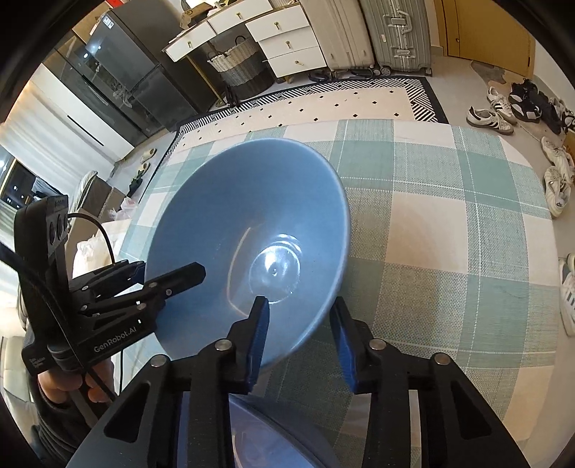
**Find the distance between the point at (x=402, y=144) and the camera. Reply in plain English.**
It's 9.0 inches away.

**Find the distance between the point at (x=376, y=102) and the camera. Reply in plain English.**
It's 38.2 inches away.

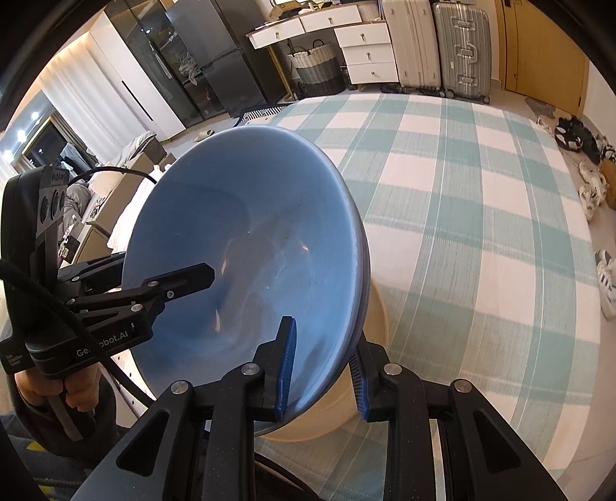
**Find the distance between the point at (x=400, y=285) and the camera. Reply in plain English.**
It's 10.0 inches away.

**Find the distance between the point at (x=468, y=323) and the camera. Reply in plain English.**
It's 8.3 inches away.

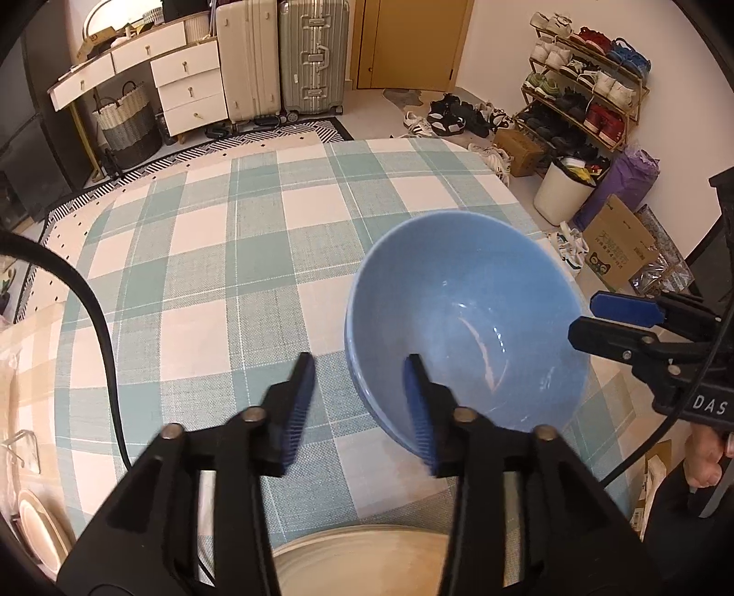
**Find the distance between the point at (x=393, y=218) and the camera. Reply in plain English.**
It's 16.5 inches away.

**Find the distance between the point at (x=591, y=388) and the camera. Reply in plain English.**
It's 11.2 inches away.

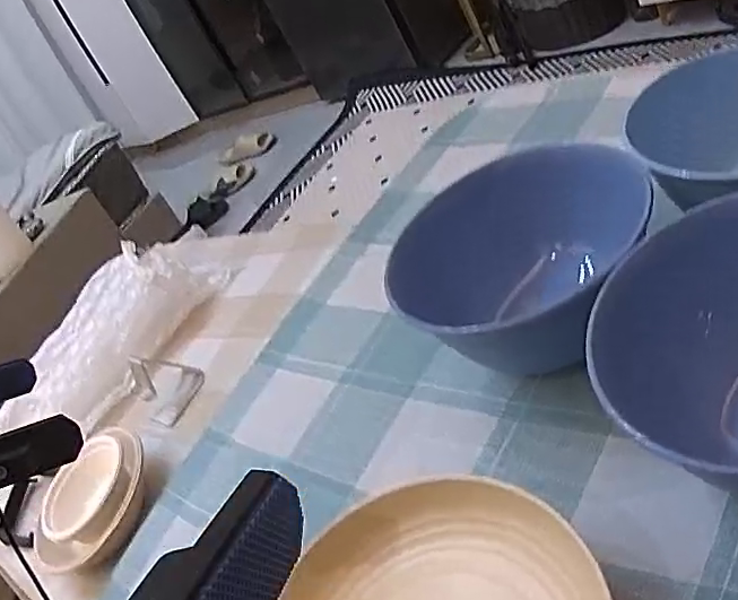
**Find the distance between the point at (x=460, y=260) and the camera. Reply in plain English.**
It's 19.8 inches away.

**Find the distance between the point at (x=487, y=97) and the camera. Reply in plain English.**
It's 32.0 inches away.

